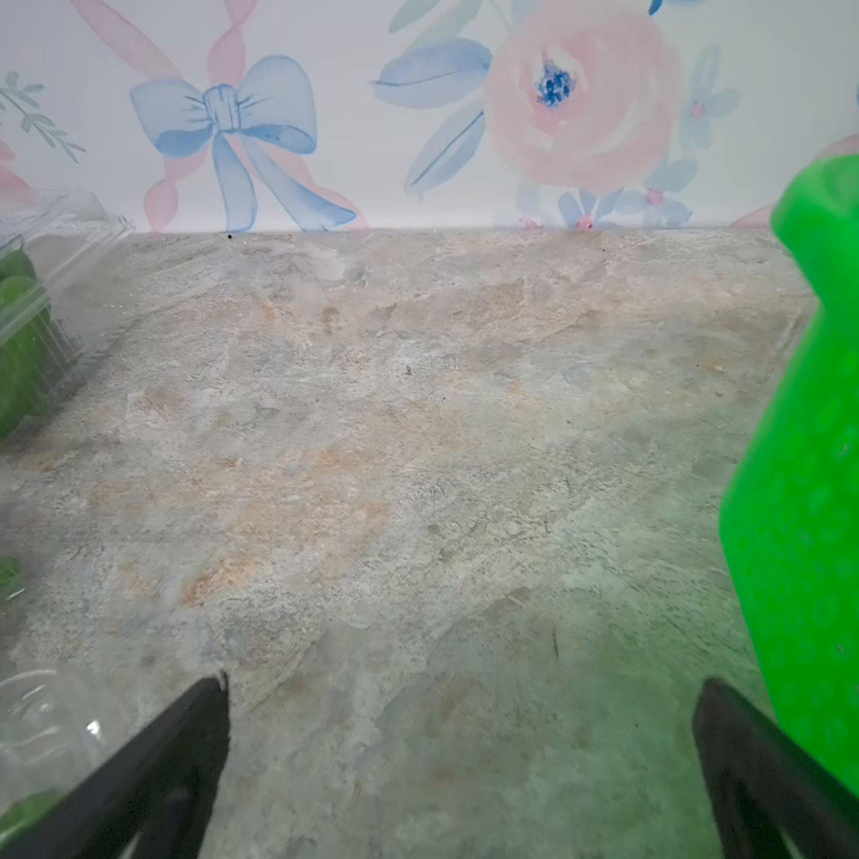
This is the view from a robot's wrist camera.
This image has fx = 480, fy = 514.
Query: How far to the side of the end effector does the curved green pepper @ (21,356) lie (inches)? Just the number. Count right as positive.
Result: -8.9
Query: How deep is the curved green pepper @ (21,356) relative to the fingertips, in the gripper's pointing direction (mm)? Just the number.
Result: 165
